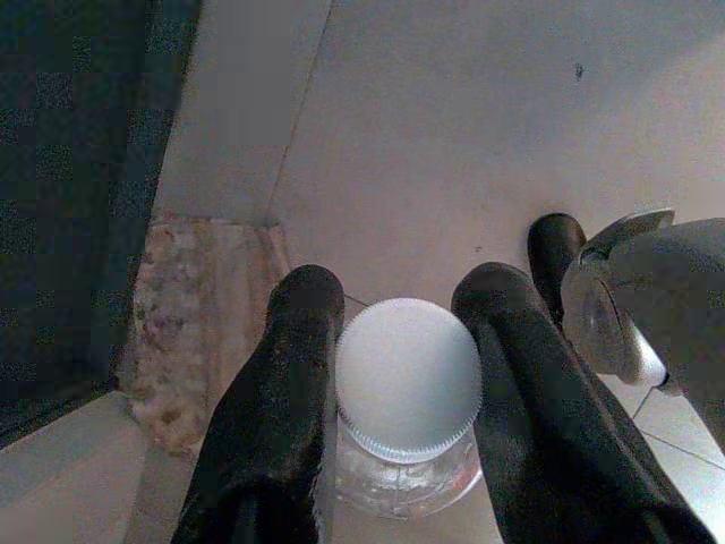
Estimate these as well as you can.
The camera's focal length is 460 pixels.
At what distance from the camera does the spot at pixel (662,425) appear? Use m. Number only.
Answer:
0.593
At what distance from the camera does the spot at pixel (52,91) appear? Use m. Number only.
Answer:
0.474
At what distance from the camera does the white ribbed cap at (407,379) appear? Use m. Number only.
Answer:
0.078
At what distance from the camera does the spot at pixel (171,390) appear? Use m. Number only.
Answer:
0.640
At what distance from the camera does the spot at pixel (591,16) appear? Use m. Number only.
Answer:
0.536
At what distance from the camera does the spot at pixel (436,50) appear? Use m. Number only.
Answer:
0.575
